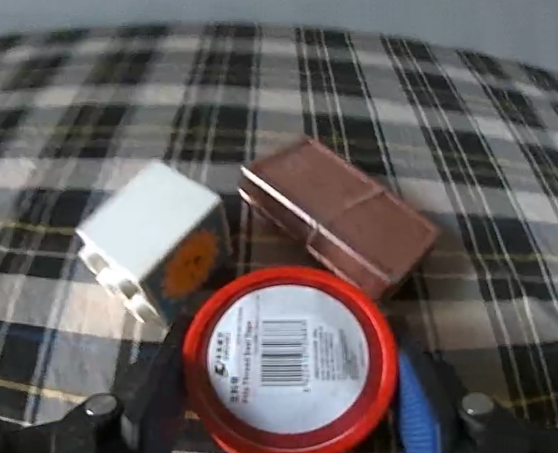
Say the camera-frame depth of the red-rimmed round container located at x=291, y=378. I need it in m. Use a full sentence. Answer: In camera coordinates, the red-rimmed round container located at x=291, y=378 has a depth of 0.094 m.
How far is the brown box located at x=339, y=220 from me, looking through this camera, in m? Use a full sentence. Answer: As far as I can tell, the brown box located at x=339, y=220 is 0.148 m from the camera.
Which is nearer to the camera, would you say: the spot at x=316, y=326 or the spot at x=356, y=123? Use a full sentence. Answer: The nearer to the camera, of the spot at x=316, y=326 and the spot at x=356, y=123, is the spot at x=316, y=326.
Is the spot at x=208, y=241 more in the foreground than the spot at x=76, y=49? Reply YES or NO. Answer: YES
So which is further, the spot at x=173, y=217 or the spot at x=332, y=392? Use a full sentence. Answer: Given the spot at x=173, y=217 and the spot at x=332, y=392, the farther one from the lens is the spot at x=173, y=217.
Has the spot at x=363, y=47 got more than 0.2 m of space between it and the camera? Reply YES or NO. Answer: YES
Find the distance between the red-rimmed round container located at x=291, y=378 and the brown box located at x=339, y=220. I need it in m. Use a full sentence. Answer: The Euclidean distance from the red-rimmed round container located at x=291, y=378 to the brown box located at x=339, y=220 measures 0.068 m.
